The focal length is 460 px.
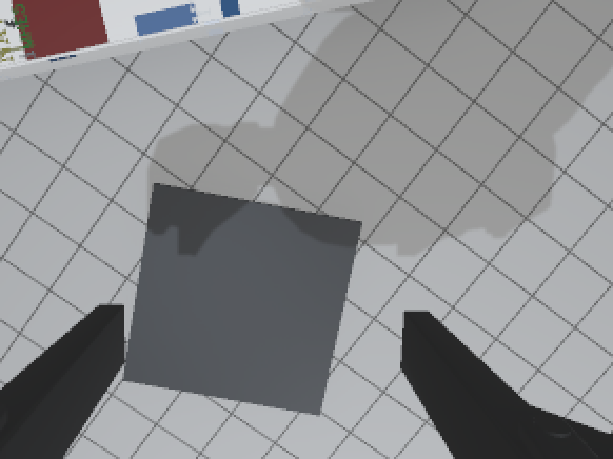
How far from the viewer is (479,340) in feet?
0.672

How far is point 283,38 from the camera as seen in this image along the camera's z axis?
17.4 centimetres

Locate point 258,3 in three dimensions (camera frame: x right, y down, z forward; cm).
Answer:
(-1.8, -7.9, 15.5)

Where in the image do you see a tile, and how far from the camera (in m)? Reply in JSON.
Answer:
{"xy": [239, 300], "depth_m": 0.189}

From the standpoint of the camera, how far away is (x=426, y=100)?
0.184 meters

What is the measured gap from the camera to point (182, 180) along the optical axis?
0.180m

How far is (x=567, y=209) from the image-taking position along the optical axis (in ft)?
0.649

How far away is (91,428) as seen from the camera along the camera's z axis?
196 millimetres

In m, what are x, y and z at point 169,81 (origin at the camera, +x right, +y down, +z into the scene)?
(-0.054, -0.058, 0.173)

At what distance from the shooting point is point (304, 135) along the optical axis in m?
0.182

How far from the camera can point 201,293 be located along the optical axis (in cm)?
18.7
